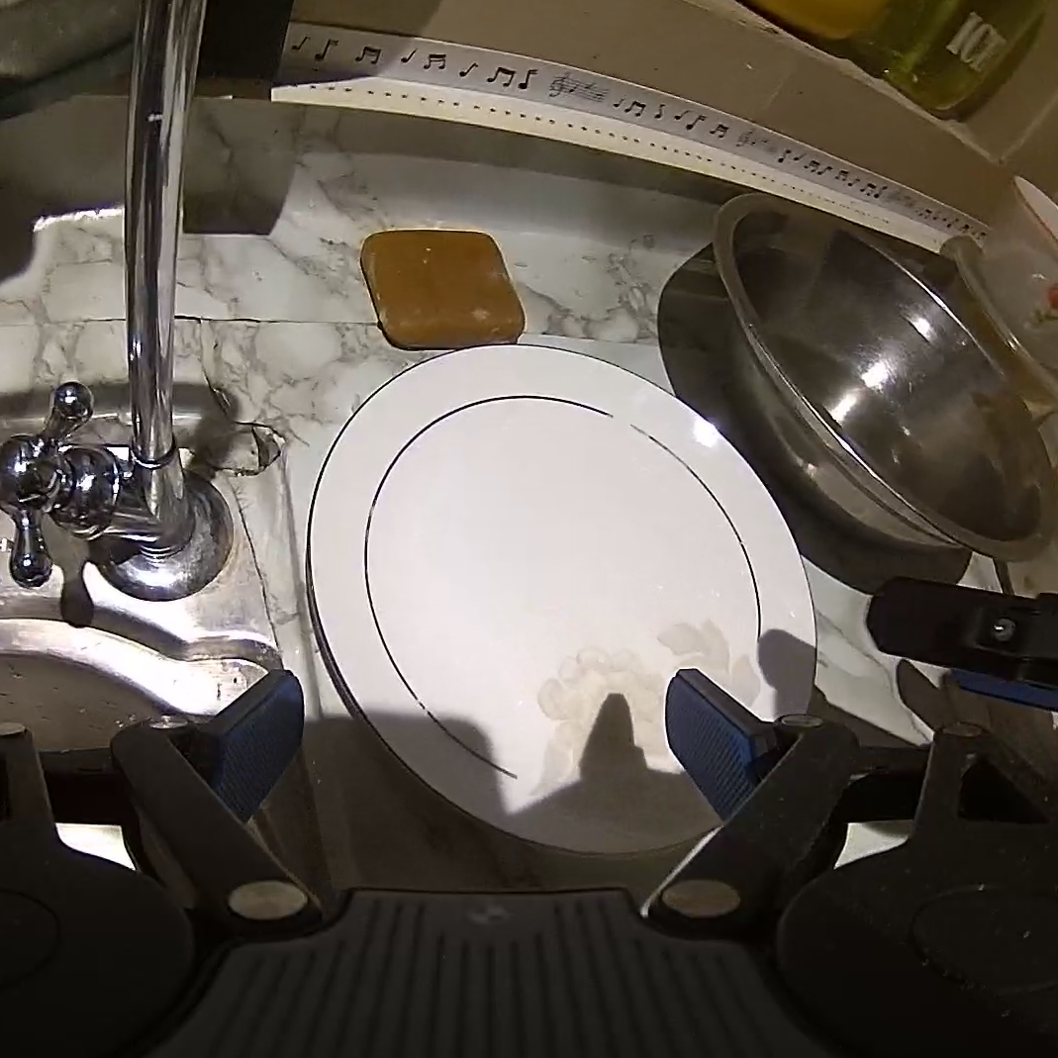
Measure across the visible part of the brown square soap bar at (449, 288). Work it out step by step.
Real span: about 5.0 cm
Endpoints: (369, 288), (514, 288)
Span in pixels = 514 - 369 = 145 px
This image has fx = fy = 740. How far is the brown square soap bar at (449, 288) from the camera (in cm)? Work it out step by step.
Depth = focal length * real span / span in pixels = 740 * 5.0 / 145 = 25.5 cm
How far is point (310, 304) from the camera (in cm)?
23.3
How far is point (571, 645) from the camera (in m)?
0.20
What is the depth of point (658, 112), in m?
0.26
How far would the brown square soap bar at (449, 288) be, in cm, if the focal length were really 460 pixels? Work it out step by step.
Depth = focal length * real span / span in pixels = 460 * 5.0 / 145 = 15.9 cm
